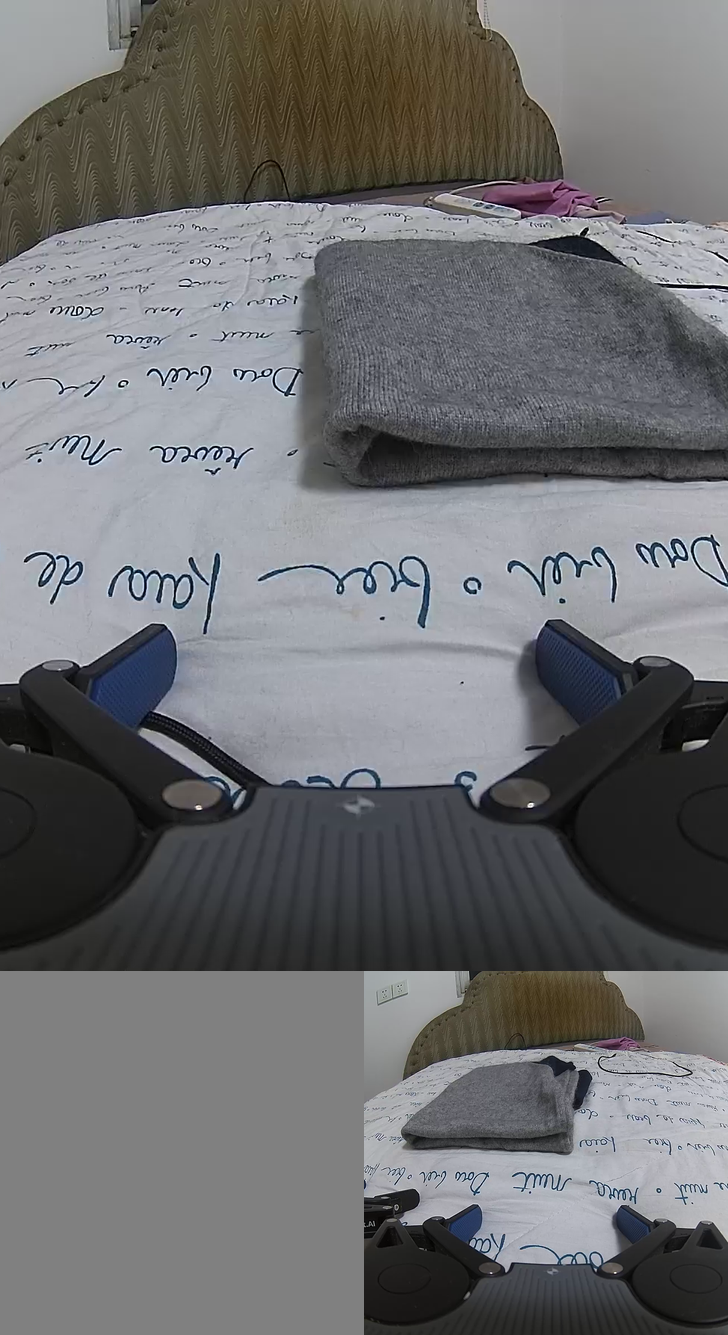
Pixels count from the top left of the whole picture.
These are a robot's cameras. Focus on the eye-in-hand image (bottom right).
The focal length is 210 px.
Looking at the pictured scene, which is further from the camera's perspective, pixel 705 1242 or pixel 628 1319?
pixel 705 1242

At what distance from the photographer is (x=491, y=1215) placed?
143 millimetres

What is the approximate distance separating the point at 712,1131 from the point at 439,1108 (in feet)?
1.19

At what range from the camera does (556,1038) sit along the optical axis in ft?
4.13

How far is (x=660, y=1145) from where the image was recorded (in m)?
0.20

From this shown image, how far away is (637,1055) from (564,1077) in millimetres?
512

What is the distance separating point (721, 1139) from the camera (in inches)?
7.57

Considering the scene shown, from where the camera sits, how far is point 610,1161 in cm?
18.3

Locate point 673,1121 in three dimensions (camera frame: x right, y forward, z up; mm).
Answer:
(168, 234, 43)

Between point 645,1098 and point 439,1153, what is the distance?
30.6cm

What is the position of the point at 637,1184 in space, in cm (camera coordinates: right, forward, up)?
(7.5, 15.8, -2.6)

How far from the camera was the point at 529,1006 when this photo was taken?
1.03 metres

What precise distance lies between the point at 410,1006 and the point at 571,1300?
4.046 feet

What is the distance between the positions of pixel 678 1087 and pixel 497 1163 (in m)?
0.38

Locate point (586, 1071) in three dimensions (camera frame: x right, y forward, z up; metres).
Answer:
(0.074, 0.359, 0.151)

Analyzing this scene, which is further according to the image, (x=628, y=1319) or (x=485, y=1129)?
(x=485, y=1129)

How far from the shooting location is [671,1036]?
1.54 meters

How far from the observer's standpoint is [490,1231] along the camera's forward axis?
13.2cm

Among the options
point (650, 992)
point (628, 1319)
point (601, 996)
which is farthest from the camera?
point (650, 992)

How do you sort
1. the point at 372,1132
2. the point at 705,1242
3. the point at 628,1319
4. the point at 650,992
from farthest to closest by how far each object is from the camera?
the point at 650,992 > the point at 372,1132 > the point at 705,1242 > the point at 628,1319

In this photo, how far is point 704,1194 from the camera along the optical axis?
0.13m

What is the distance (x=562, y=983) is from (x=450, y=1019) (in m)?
0.78

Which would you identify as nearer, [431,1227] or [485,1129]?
[431,1227]
